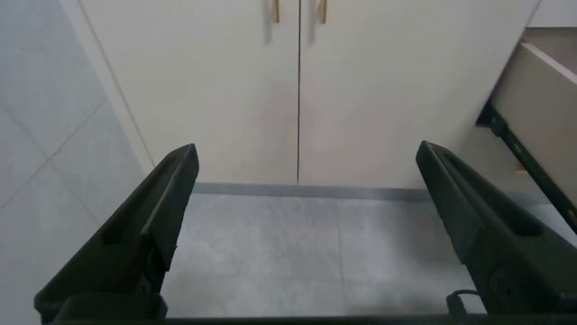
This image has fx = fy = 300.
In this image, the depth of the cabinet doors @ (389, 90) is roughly 25.5 inches.
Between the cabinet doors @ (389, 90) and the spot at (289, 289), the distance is 22.0 inches.
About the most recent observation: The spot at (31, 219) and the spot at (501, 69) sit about 37.3 inches from each other.
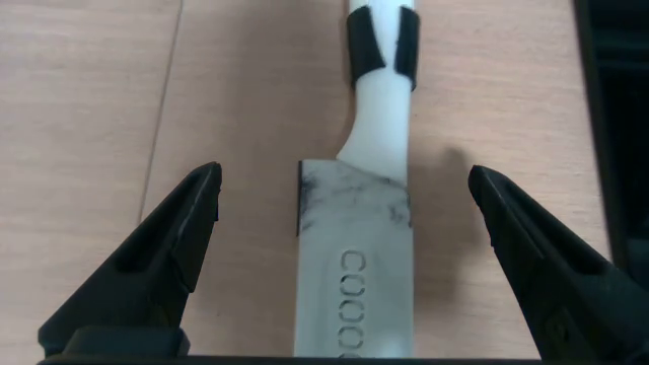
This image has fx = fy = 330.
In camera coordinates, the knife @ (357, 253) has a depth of 5.1 inches.
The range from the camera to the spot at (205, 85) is 6.8 inches.
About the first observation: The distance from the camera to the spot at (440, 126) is 27.9 inches.
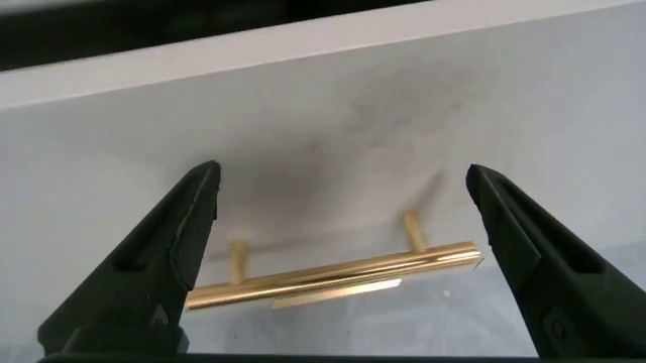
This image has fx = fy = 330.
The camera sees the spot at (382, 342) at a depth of 22.3 inches.
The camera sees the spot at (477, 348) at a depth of 21.3 inches.
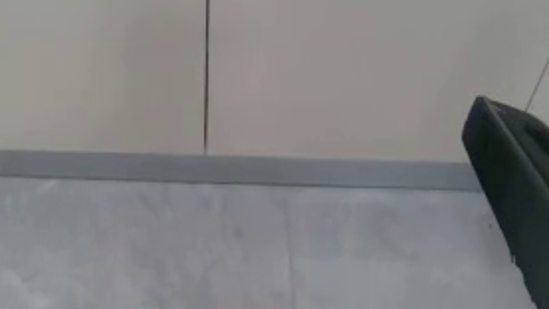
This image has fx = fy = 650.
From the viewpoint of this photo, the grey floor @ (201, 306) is 35.3 inches away.
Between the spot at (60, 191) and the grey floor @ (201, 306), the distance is 12.7 inches.
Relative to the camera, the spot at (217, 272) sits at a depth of 37.1 inches.
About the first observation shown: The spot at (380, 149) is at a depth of 30.4 inches.
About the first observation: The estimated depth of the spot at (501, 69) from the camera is 23.5 inches.
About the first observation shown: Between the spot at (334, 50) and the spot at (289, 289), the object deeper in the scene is the spot at (289, 289).
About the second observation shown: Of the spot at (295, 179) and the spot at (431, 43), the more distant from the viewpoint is the spot at (431, 43).
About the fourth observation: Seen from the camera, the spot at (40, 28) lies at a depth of 30.5 inches.
